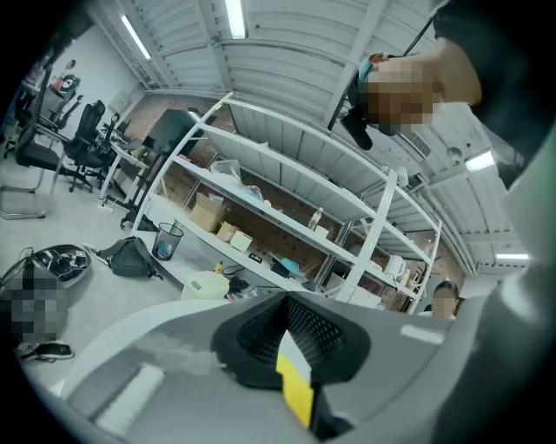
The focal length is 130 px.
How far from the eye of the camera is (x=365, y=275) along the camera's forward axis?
1487mm

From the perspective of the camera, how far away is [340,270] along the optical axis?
1.50 metres

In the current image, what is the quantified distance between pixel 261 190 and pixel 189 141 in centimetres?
97.4

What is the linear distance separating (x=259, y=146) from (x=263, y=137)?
2.178 ft

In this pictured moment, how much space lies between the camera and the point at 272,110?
163.4 cm

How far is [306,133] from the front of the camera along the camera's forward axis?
1.08 meters

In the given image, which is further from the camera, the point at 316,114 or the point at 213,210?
the point at 316,114

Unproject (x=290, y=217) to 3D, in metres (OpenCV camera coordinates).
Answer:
(0.071, -0.055, 0.956)

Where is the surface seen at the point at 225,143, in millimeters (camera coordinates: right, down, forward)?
(-571, -838, 1163)

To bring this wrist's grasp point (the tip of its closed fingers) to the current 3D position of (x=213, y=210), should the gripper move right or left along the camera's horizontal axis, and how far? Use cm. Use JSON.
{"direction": "left", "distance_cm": 53.8}

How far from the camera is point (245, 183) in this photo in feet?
5.14

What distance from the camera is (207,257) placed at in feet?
4.42

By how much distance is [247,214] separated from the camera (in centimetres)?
152.4

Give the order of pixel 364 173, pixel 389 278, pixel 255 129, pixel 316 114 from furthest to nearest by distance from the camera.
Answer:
pixel 316 114 → pixel 255 129 → pixel 364 173 → pixel 389 278

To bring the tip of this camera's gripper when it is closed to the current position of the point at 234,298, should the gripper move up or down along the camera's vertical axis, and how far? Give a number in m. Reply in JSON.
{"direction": "down", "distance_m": 0.568}

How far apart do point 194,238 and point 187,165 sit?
858mm

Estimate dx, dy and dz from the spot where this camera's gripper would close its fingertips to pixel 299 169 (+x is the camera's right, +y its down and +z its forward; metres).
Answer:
(0.132, -0.478, 0.846)

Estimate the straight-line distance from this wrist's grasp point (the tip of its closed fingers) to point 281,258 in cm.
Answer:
96.0

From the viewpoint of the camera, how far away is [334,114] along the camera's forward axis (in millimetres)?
1367

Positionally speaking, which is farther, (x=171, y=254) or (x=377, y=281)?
(x=377, y=281)

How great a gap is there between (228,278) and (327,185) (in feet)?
4.01

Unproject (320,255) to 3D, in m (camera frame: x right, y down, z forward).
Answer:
(0.474, 0.374, 1.531)

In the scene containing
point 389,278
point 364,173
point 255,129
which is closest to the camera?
point 389,278

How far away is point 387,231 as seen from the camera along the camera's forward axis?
1072mm

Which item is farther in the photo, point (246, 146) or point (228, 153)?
point (228, 153)

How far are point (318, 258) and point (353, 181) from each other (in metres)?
1.00

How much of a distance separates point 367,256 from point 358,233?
0.66 meters
